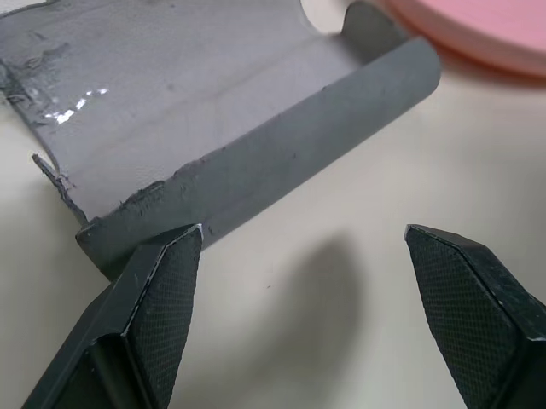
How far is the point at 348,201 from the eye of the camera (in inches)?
5.15

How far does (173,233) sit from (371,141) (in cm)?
9.5

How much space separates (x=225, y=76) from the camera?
0.515 ft

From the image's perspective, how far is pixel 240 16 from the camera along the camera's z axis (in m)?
0.178

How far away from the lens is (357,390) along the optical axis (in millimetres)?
98

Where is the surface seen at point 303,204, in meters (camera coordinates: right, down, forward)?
(0.011, -0.001, 0.129)

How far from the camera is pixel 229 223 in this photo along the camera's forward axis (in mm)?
112

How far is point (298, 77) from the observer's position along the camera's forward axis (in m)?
0.161

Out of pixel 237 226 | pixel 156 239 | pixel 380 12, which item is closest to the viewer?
pixel 156 239

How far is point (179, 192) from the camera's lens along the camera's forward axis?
0.315ft

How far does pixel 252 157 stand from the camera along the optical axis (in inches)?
4.21

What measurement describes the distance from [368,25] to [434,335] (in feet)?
0.458

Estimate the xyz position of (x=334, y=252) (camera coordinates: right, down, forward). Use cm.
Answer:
(2.1, 1.6, 11.9)

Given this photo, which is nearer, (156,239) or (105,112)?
(156,239)

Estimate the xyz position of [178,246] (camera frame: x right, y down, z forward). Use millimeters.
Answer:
(-24, 10, 84)

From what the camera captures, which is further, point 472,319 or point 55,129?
point 55,129

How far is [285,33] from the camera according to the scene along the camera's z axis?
0.576 ft

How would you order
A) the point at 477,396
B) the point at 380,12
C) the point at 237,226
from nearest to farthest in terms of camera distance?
the point at 477,396 → the point at 237,226 → the point at 380,12

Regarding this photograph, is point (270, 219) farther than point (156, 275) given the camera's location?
Yes

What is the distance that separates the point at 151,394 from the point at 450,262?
0.069 m

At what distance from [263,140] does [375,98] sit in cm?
5.0

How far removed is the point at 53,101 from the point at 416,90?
0.489 feet

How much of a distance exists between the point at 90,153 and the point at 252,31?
0.103 m
